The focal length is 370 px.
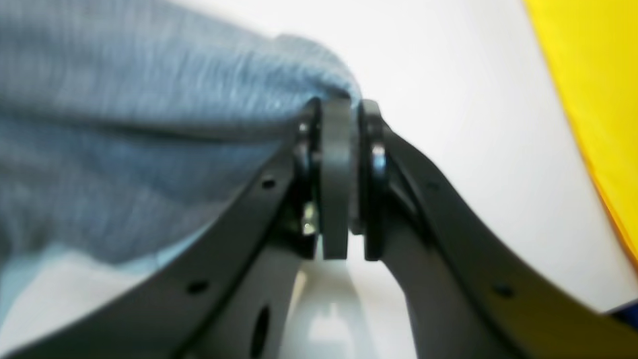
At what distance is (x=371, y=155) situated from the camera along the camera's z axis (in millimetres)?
93

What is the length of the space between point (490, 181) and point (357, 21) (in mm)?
168

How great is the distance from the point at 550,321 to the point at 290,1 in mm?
289

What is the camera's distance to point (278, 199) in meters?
0.08

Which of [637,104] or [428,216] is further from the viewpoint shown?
[637,104]

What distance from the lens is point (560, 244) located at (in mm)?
290

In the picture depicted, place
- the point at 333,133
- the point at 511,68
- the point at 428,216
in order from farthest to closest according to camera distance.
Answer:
the point at 511,68, the point at 333,133, the point at 428,216

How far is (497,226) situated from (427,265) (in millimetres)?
245

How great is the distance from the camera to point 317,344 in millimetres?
252

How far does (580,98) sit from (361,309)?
26.8 centimetres

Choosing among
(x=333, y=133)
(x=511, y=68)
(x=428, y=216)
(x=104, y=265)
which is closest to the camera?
(x=428, y=216)

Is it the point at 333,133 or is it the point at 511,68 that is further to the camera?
the point at 511,68

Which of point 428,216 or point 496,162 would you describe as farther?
point 496,162

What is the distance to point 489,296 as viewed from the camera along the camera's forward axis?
0.05 metres

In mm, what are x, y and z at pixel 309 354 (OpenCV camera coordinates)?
(-5, 114, 249)

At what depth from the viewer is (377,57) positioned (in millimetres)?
287

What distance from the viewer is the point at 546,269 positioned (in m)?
0.28

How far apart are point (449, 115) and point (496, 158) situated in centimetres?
5.2

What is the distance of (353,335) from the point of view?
0.26m

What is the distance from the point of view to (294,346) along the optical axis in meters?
0.25

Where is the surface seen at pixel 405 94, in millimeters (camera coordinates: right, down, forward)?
(69, -68, 287)

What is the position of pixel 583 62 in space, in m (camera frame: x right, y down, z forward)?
(0.247, -0.108, 0.318)
